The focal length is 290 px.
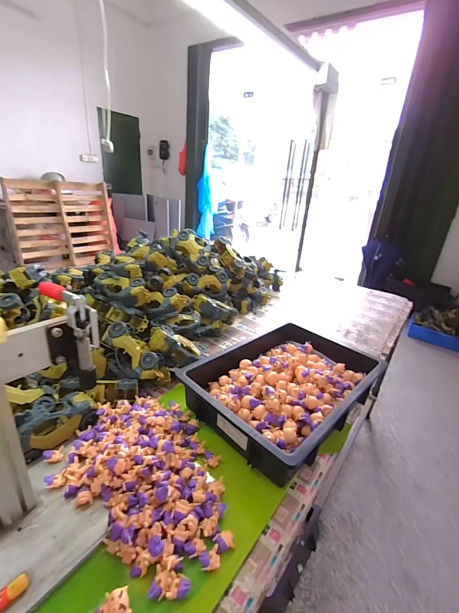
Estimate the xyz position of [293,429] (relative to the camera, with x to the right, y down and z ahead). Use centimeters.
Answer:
(11.7, 22.4, 53.4)

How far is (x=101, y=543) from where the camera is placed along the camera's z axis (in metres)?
0.426

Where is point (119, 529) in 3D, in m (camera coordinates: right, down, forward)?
(-0.159, 0.320, 0.423)

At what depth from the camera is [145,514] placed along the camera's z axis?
434 millimetres

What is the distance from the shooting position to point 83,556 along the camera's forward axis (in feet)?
1.342

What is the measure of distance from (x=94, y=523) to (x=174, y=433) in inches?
7.54

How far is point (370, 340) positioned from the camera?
3.455ft

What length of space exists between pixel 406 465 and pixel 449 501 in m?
0.191

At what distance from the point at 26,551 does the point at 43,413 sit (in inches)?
8.07

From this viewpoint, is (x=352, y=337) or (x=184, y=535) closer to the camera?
(x=184, y=535)

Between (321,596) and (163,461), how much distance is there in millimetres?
887

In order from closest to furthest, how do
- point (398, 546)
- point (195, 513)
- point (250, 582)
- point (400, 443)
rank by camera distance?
1. point (250, 582)
2. point (195, 513)
3. point (398, 546)
4. point (400, 443)

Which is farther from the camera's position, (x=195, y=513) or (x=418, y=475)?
(x=418, y=475)

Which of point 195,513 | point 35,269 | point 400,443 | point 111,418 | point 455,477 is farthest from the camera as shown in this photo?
point 400,443

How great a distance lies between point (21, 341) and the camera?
356 mm

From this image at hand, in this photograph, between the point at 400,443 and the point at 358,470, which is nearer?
the point at 358,470

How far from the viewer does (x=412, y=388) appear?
1.933m

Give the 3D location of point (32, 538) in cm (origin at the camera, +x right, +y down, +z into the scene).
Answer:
(-27.9, 32.9, 41.6)

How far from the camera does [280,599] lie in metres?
0.764

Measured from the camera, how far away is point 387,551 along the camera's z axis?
1052 millimetres

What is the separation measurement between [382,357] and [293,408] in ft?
1.743

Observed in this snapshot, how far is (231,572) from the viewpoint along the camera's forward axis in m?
0.407
